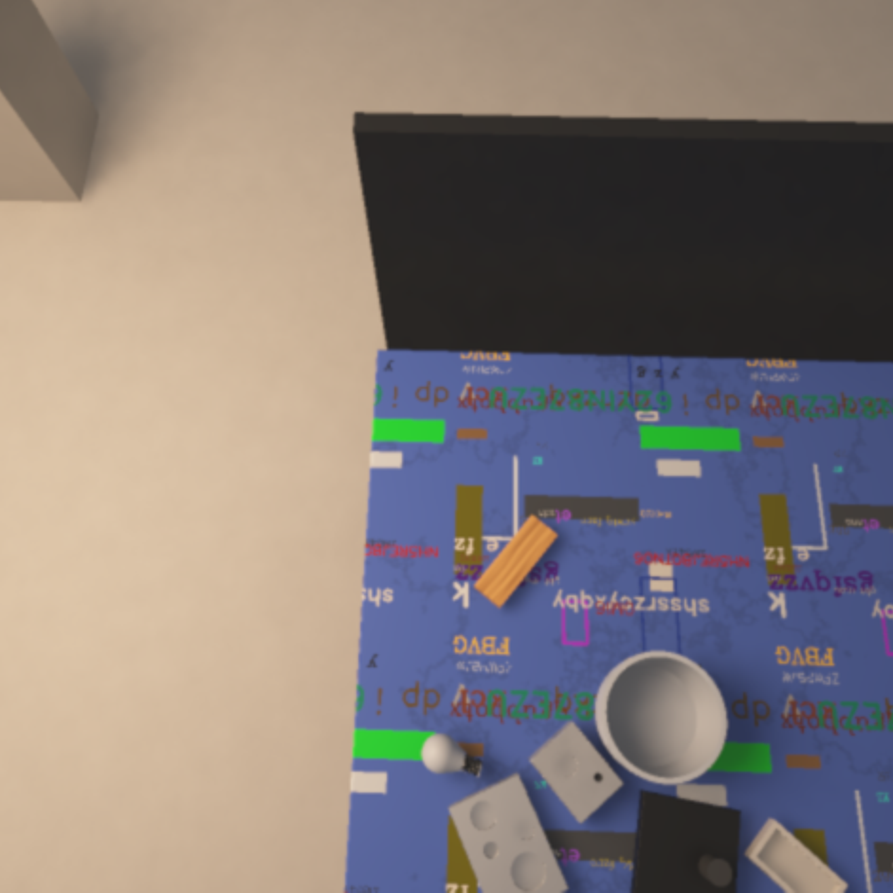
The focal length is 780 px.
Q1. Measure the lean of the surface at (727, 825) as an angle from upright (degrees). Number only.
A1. 90

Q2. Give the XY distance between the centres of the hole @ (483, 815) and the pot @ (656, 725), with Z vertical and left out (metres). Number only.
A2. 0.172

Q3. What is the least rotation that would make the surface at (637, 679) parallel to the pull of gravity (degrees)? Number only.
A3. 90

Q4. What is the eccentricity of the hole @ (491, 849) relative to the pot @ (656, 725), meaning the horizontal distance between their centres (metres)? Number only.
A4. 0.181

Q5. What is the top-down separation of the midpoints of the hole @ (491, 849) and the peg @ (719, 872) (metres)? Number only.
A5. 0.186

